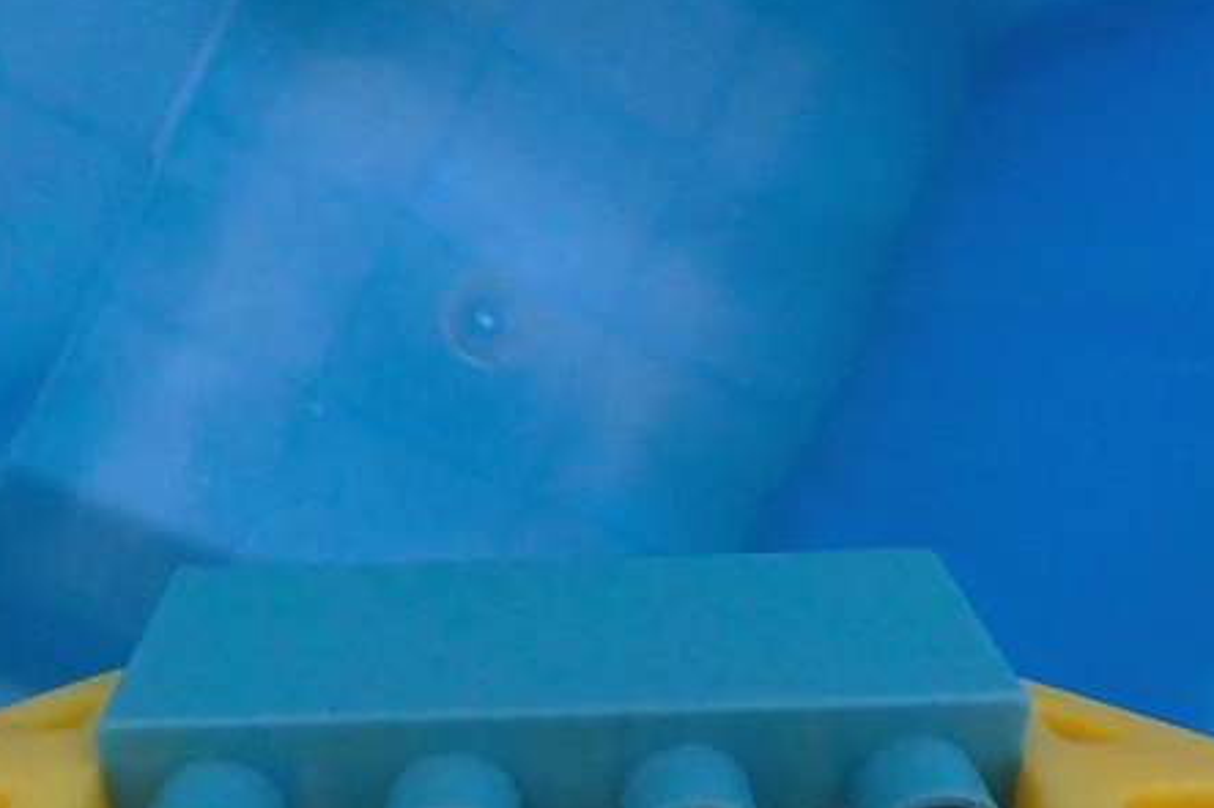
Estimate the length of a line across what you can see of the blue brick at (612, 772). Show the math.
Physical size ≈ 5.9 cm
Edges: (111, 784), (1018, 764)
Apparent size = √((1018 − 111)² + (784 − 764)²) = 907 px
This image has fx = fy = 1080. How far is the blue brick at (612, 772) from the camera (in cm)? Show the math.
Depth = focal length × physical size / apparent size = 1080 × 5.9 / 907 = 7.0 cm
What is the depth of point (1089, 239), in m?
0.152
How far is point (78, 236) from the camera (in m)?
0.159
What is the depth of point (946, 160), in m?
0.202
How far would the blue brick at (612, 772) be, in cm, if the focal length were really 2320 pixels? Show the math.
Depth = focal length × physical size / apparent size = 2320 × 5.9 / 907 = 15.1 cm
